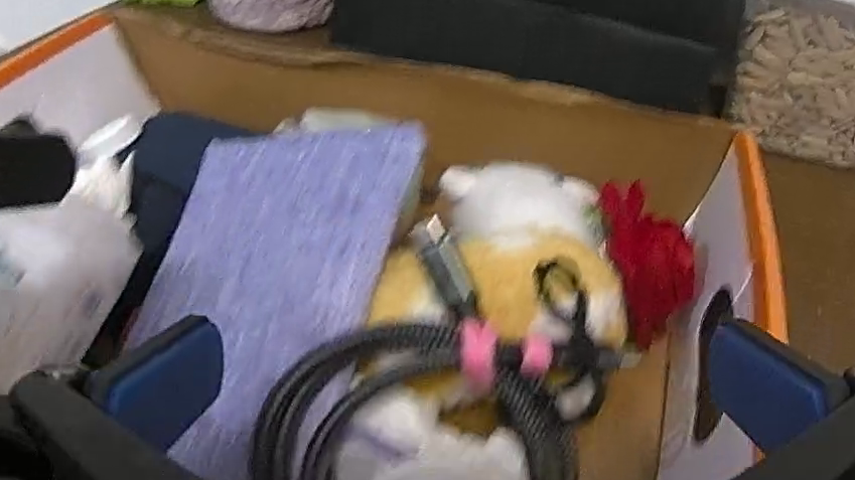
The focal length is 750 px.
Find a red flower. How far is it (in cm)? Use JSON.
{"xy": [655, 252], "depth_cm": 27.1}
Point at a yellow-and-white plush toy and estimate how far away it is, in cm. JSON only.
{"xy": [519, 226], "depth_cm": 25.9}
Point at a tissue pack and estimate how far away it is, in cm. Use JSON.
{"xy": [5, 287], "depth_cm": 20.1}
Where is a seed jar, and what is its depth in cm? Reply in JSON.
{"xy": [821, 45], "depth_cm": 40.5}
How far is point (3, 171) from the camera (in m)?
0.15
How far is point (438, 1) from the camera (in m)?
0.48
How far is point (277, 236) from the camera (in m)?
0.25
